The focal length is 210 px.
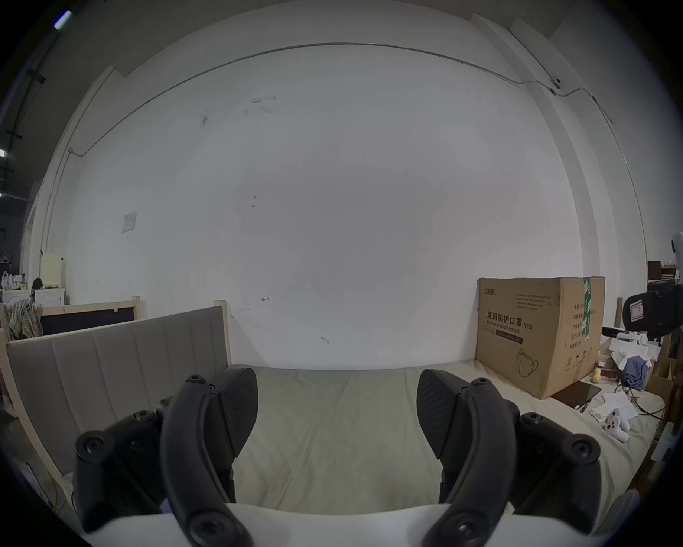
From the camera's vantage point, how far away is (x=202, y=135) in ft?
3.884

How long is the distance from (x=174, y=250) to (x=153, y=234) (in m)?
0.294

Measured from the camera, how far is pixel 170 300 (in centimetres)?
113.4

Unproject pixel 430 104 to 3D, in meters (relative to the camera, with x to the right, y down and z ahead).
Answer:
(0.668, -1.266, 1.158)

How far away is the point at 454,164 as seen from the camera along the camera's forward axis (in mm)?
1136

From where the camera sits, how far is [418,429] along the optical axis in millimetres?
532

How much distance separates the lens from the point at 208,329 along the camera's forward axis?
90.7cm

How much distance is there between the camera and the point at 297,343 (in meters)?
1.119

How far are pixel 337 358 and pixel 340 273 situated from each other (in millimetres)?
471

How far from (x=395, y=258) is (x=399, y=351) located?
1.707 ft

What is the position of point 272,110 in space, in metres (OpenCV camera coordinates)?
(-0.493, -1.188, 1.182)

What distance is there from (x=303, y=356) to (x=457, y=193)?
1347 mm

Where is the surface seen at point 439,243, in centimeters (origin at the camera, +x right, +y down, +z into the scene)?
(56.1, -17.2, 112.7)

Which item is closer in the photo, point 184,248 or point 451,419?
point 451,419

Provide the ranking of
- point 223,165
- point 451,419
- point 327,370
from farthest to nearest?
1. point 223,165
2. point 327,370
3. point 451,419

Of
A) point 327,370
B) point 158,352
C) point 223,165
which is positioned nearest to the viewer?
point 158,352

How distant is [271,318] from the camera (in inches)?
44.40

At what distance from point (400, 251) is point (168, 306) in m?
1.561

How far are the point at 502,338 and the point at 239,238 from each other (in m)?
1.564

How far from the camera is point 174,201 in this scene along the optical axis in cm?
116.4

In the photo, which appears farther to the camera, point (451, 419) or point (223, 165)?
point (223, 165)

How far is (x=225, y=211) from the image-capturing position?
115.5cm
